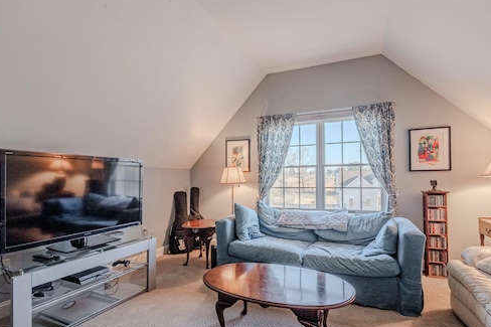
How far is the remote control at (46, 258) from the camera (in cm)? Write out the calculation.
Edges: (32, 258), (60, 257)
Actual size across the line of sight: about 22.3 cm
Size in the image = sqrt((60 - 32)^2 + (258 - 257)^2) = 28 px
Focal length: about 270 px
Distance = focal length * actual size / size in the image = 270 * 22.3 / 28 = 215.0 cm
